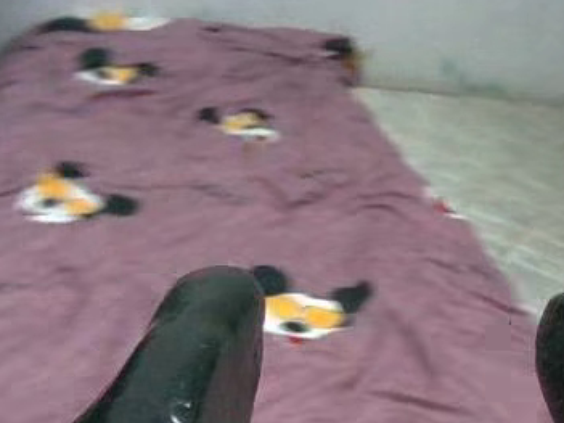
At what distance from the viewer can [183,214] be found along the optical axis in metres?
0.82

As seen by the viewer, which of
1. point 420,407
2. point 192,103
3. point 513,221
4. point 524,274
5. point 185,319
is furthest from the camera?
point 192,103

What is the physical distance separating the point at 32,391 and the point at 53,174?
0.38 meters

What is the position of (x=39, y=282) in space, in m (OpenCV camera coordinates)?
(-0.240, 0.072, 0.685)

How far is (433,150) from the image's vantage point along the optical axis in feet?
3.76

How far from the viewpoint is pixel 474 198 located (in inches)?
38.95

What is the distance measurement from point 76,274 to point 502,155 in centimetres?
79.2

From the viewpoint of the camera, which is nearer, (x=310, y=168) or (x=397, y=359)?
(x=397, y=359)

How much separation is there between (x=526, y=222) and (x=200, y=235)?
479 millimetres

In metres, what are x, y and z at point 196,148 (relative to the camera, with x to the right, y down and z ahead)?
(-0.118, -0.087, 0.963)

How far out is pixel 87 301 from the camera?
659 millimetres

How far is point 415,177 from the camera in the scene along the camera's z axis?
0.96 m

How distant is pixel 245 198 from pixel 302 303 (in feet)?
0.72

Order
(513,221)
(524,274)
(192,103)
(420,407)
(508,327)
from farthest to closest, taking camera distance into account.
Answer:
(192,103), (513,221), (524,274), (508,327), (420,407)

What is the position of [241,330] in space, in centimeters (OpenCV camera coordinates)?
(-0.5, 1.6, 8.6)

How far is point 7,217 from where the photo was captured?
78.7cm

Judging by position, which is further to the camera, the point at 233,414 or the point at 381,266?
the point at 381,266

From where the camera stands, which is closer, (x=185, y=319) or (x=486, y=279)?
(x=185, y=319)

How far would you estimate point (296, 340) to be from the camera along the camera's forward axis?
24.91 inches

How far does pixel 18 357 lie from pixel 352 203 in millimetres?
460

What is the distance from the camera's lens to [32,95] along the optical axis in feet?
3.43

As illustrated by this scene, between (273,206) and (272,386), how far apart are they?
323mm

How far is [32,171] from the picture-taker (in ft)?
2.86
